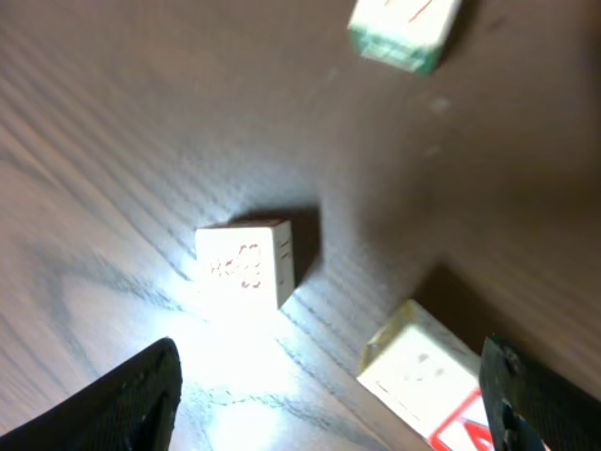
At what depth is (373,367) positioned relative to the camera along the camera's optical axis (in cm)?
14.1

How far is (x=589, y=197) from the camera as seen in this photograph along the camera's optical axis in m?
0.146

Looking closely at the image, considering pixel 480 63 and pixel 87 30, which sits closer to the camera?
pixel 480 63

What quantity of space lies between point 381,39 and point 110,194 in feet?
0.444

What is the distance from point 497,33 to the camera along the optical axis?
14.8 cm

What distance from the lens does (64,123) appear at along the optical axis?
7.55 inches

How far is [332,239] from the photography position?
0.169 meters

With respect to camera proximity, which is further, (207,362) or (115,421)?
(207,362)

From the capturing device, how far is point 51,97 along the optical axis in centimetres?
19.2

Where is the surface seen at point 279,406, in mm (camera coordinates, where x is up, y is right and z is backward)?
(-81, -9, -182)

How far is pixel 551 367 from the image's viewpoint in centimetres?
15.5

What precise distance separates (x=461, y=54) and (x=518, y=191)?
57 mm

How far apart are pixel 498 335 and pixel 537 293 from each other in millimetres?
22

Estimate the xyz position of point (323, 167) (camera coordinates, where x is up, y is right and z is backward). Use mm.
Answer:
(24, 10, -167)

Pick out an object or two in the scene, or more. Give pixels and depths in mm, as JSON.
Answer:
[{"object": "green-trimmed cube", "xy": [405, 29], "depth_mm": 128}, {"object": "plain white cube", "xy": [246, 266], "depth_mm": 148}]

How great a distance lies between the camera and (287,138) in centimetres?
17.0

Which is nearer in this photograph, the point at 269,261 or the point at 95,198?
the point at 269,261

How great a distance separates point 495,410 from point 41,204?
0.206 metres
